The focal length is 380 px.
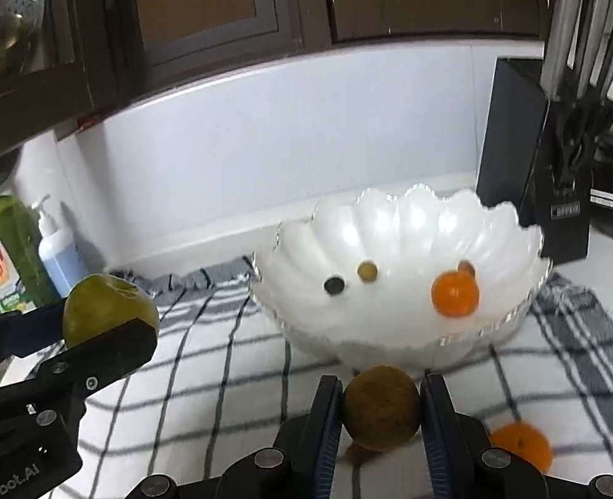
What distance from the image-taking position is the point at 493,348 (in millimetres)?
295

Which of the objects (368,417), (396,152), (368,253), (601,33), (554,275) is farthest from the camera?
(396,152)

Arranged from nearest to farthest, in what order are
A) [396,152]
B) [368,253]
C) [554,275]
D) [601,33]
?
[601,33]
[554,275]
[368,253]
[396,152]

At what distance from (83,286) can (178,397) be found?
0.725 feet

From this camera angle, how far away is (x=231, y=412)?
30.5cm

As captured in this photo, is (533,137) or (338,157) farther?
(338,157)

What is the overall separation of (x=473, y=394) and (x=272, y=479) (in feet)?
0.806

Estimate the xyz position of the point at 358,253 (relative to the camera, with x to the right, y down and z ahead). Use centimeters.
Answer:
(6.1, 0.4, 45.5)

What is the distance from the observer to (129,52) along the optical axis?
539 millimetres

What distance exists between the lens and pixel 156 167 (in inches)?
19.37

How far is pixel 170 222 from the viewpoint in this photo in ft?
1.739

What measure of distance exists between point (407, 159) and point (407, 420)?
0.458 metres

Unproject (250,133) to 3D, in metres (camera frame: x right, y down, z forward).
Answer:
(-0.076, -0.150, 0.481)

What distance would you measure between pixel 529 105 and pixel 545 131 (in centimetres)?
3.1

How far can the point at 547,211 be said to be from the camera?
13.66 inches

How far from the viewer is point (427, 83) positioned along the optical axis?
457 mm

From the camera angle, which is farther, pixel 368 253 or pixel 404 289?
pixel 368 253

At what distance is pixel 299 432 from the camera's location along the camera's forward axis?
86mm

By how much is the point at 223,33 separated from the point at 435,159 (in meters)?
0.393

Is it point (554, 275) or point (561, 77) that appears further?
point (554, 275)

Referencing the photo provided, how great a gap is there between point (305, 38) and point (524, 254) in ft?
1.332

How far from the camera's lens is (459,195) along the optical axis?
0.429 m

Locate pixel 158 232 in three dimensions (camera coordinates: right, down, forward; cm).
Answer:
(-21.9, -2.8, 53.5)
